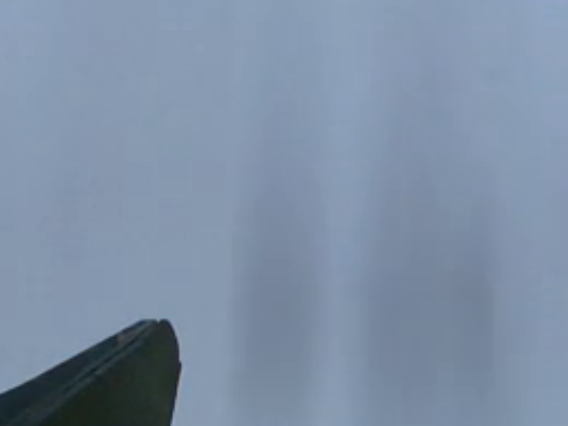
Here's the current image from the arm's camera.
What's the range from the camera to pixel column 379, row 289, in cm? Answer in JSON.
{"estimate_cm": 24.4}

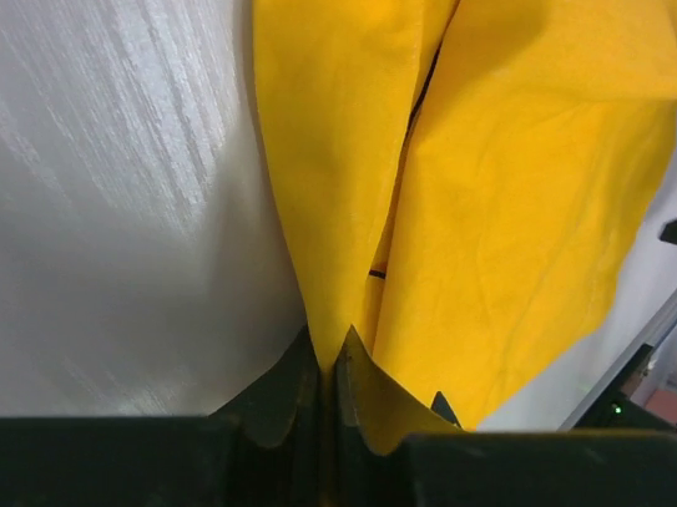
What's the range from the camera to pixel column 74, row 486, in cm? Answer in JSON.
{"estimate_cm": 3.1}

